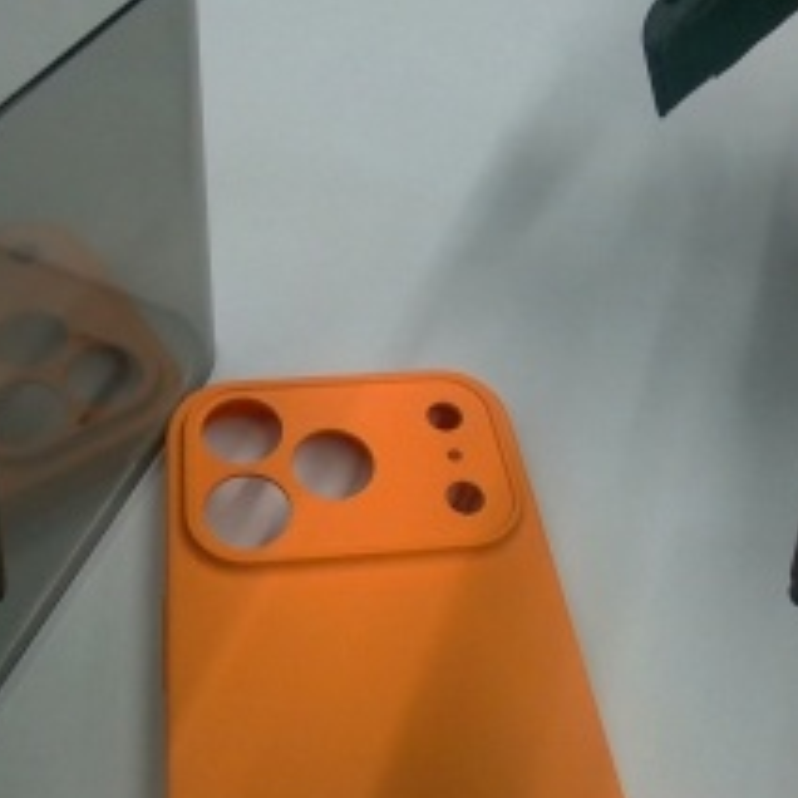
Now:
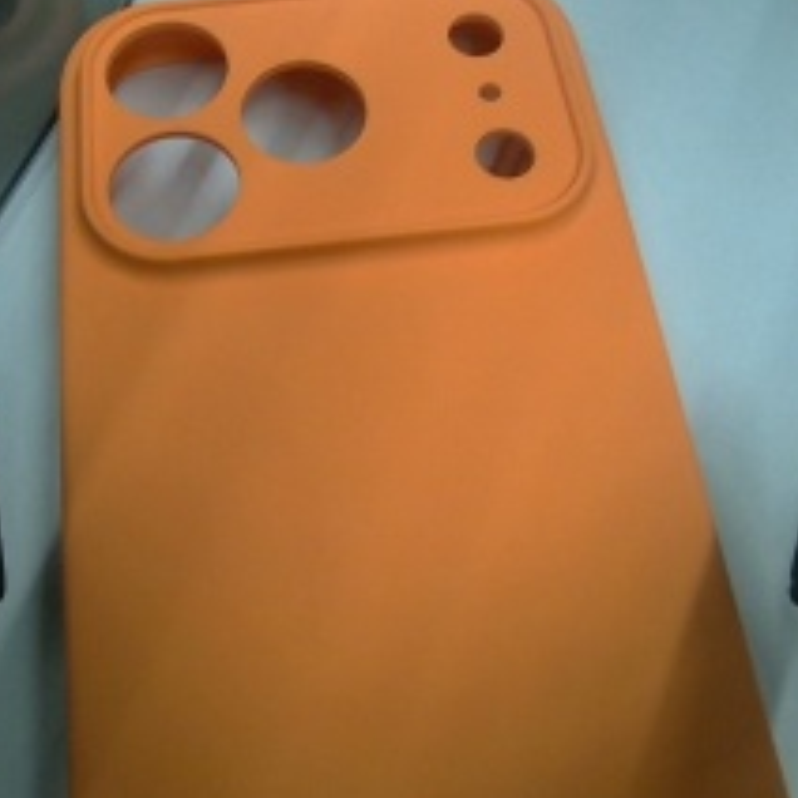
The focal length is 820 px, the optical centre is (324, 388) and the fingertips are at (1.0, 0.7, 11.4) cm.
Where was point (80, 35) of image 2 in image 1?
[182, 401]
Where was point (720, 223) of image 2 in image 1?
[611, 546]
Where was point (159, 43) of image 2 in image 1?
[235, 411]
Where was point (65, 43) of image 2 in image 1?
[171, 405]
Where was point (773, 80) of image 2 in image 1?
[642, 446]
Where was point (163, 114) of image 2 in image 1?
[239, 460]
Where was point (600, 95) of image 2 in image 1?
[525, 458]
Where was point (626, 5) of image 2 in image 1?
[543, 391]
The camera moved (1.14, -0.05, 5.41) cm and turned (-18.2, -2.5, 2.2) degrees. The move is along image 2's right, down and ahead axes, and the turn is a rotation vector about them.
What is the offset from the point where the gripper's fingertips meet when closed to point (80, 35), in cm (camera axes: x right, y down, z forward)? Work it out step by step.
In image 1: (182, 401)
Lens distortion: small
Corrected for the turn = (182, 401) rotated by (18.2, 2.5, -2.2) degrees = (209, 139)
Shift in x = 209 - 80 = 129 px
Pixels from centre = 209 - 324 = -115 px
Depth = (focal length * move right - pixels from centre * move ahead) / shift = (820 * 1.14 - (-115) * 5.41) / 129 = (934.8 - (-622.15)) / 129 = 1556.95 / 129 = 12.1 cm
Right of the camera = (x - centre x) * depth / focal length = (80 - 324) * 12.1 / 820 = -3.6 cm
Down from the camera = (y - centre y) * depth / focal length = (35 - 388) * 12.1 / 820 = -5.2 cm
From the fingertips = (right, down, depth) - fingertips = (-3.6, -5.2, 12.1) - (1.0, 0.7, 11.4) = (-4.6, -5.9, 0.7) cm
If I closed now, would that point be between the fingertips? no
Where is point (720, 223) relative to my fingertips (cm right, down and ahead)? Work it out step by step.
In image 1: (611, 546)
Lens distortion: small
Corrected for the turn = (611, 546) rotated by (18.2, 2.5, -2.2) degrees = (650, 272)
Shift in x = 650 - 720 = -70 px
Pixels from centre = 650 - 324 = 326 px
Depth = (focal length * move right - pixels from centre * move ahead) / shift = (820 * 1.14 - 326 * 5.41) / (-70) = (934.8 - 1763.66) / (-70) = -828.86 / (-70) = 11.8 cm
Right of the camera = (x - centre x) * depth / focal length = (720 - 324) * 11.8 / 820 = 5.7 cm
Down from the camera = (y - centre y) * depth / focal length = (223 - 388) * 11.8 / 820 = -2.4 cm
From the fingertips = (right, down, depth) - fingertips = (5.7, -2.4, 11.8) - (1.0, 0.7, 11.4) = (4.7, -3.1, 0.4) cm
If I closed now, would that point be between the fingertips? no
